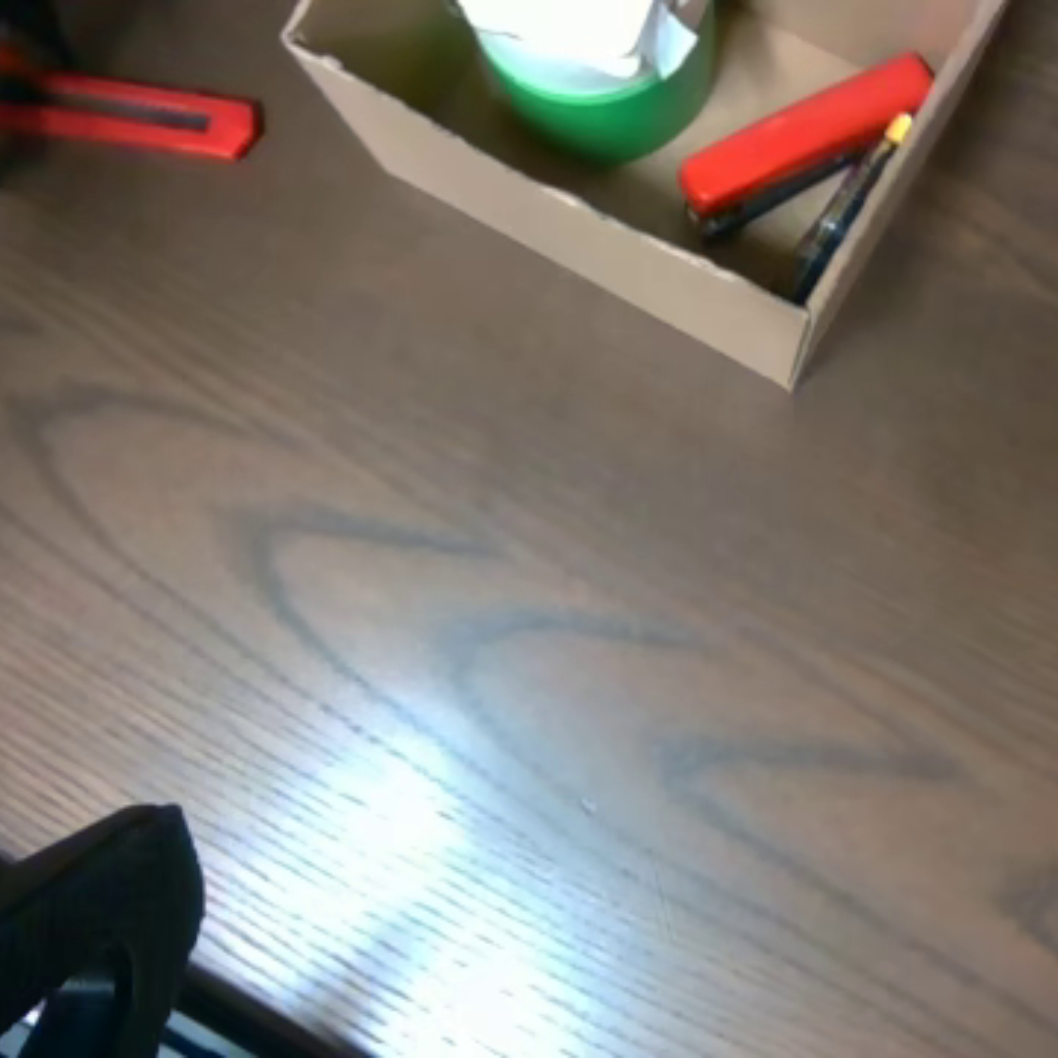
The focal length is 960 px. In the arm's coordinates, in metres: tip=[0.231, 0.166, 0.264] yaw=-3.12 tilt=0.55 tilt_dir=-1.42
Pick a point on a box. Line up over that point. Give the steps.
Box: pixel (380, 48)
Where the gripper would land: (703, 697)
Offset right in the image ~ -0.114 m
Offset up in the image ~ 0.232 m
Image right, in the arm's axes = (cos(yaw), sin(yaw)) = (cos(-3.12), sin(-3.12)) = (-1.000, -0.022)
Image up, in the arm's axes = (-sin(yaw), cos(yaw)) = (0.022, -1.000)
Move = offset right * image right + offset up * image up = -0.114 * (-1.000, -0.022) + 0.232 * (0.022, -1.000) = (0.119, -0.229) m
Goal = tip + move = (0.231, 0.166) + (0.119, -0.229) = (0.350, -0.063) m
Distance to move = sqrt(0.119**2 + (-0.229)**2) = 0.258 m
Already lined up (within 0.02 m)? 0.258 >= 0.02, so no
